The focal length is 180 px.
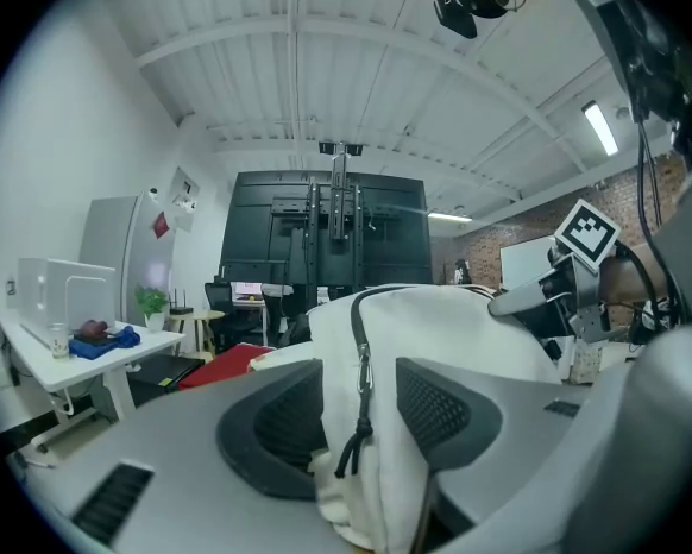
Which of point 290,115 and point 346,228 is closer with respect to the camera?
point 346,228

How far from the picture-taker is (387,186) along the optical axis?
100.9 centimetres

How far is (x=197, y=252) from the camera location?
1902 millimetres

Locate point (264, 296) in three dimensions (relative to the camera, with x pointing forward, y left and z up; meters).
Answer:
(1.833, 0.866, -0.213)

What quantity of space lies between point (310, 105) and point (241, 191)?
1555 mm

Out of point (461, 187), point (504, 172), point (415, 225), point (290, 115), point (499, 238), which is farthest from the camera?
point (499, 238)

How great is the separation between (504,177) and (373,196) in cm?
353.9

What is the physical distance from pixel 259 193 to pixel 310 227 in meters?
0.462

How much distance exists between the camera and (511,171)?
220.9 centimetres

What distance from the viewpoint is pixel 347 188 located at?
893 mm

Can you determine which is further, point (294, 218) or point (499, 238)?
point (499, 238)

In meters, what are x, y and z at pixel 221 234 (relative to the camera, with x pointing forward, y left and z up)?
(2.532, 1.991, 0.652)

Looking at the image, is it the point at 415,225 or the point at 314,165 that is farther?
the point at 314,165

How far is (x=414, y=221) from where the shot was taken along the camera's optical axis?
100.1 centimetres

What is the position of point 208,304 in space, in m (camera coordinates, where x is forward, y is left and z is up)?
(2.170, 1.902, -0.402)

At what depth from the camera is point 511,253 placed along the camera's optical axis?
8.800 ft

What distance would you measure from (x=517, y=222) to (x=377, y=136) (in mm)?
3553

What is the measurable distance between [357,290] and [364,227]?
0.316 m

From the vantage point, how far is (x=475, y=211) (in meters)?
3.941

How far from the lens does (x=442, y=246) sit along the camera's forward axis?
4.779 metres

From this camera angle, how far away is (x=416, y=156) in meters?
2.357

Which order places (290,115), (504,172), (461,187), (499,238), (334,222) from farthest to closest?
(499,238), (461,187), (504,172), (290,115), (334,222)

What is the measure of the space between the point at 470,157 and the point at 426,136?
939mm
